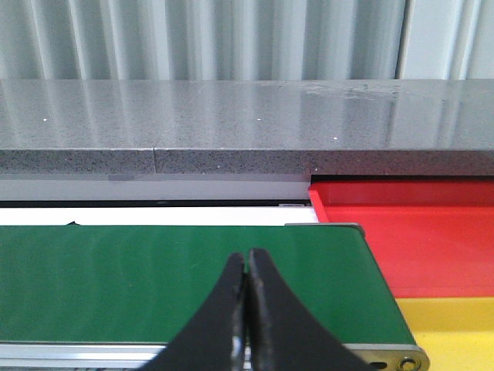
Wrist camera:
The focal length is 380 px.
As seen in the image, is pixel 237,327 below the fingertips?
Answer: Yes
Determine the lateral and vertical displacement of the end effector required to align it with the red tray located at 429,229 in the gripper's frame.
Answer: Right: 23.7 cm, down: 16.6 cm
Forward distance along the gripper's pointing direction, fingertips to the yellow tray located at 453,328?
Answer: 16.5 cm
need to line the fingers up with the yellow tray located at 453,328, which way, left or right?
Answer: Right
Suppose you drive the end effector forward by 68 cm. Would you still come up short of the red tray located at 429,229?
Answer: No
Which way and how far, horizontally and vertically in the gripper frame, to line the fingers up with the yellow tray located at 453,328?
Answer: Right: 18.0 cm, down: 17.0 cm
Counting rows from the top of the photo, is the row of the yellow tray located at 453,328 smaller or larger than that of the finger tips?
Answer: Larger
